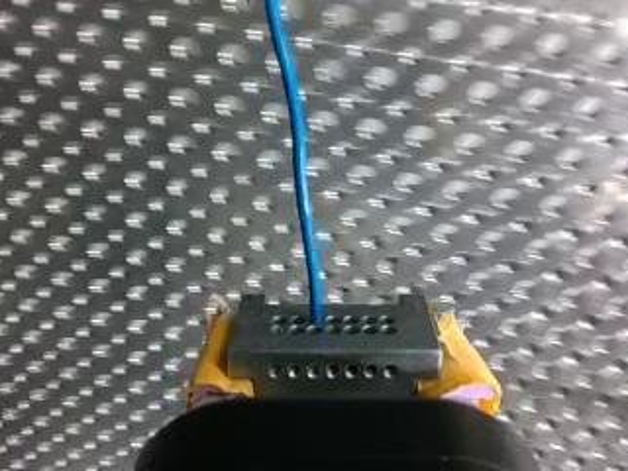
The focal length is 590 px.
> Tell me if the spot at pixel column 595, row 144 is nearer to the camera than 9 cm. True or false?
false
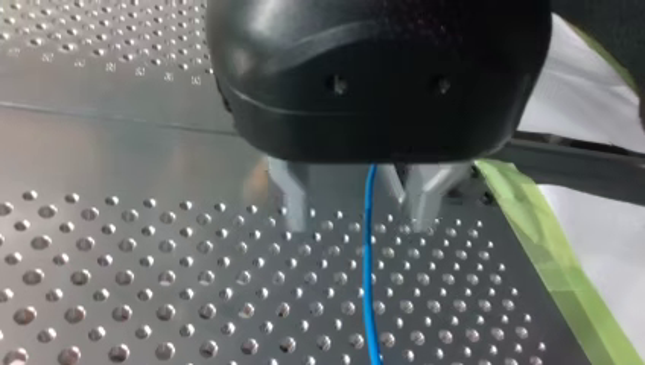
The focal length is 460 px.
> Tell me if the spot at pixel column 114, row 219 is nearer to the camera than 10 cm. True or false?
false
